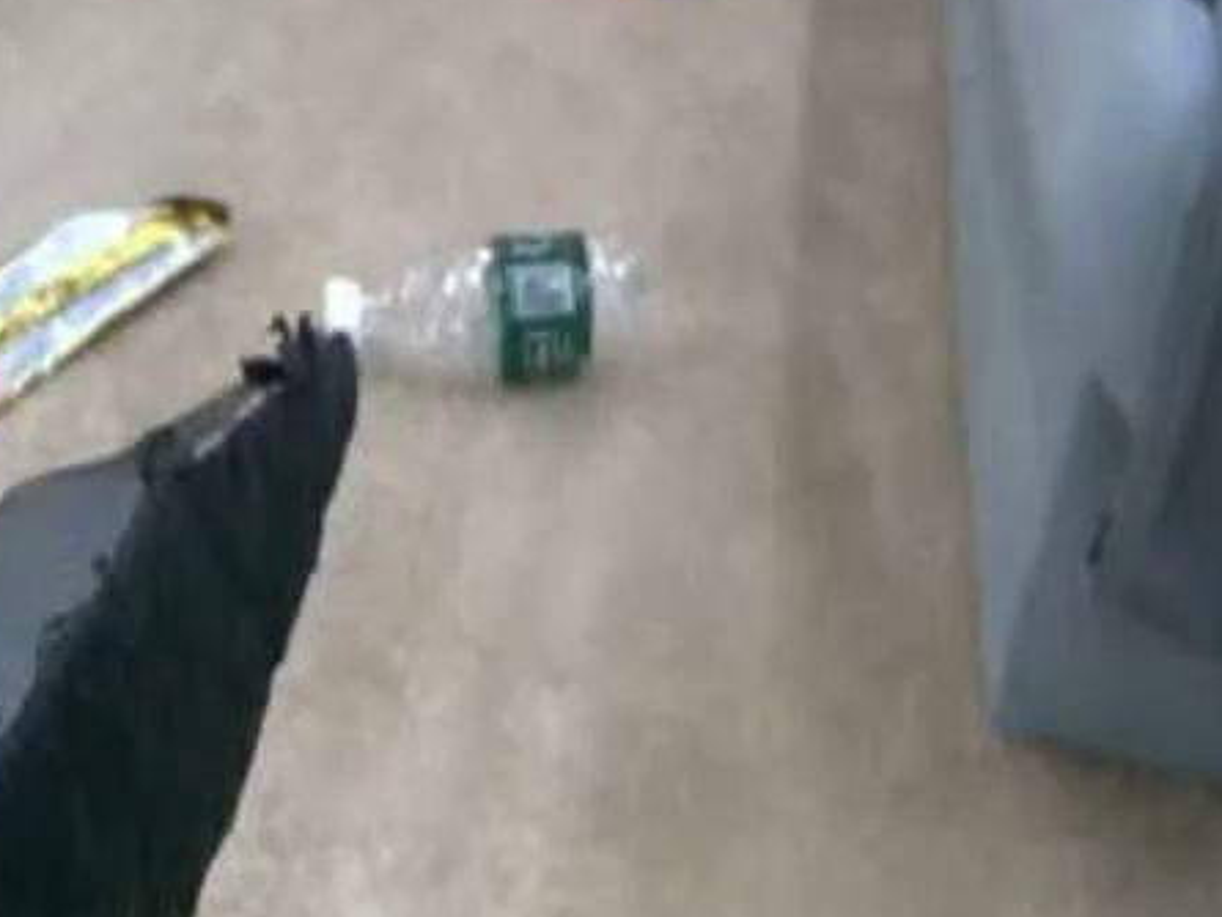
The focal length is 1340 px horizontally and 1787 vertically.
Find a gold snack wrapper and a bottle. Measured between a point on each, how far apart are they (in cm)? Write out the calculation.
Gold snack wrapper: pixel (12, 325), depth ≈ 71.5 cm
Bottle: pixel (523, 311), depth ≈ 76.9 cm
Difference in the image plane ≈ 26.6 cm
Depth difference = 76.9 - 71.5 = 5.4 cm
Straight-line distance = sqrt(difference in the image plane^2 + depth difference^2) = sqrt(26.6^2 + 5.4^2) = 27.1 cm
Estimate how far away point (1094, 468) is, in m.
0.60
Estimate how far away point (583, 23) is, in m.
1.11
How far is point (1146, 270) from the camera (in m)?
0.51
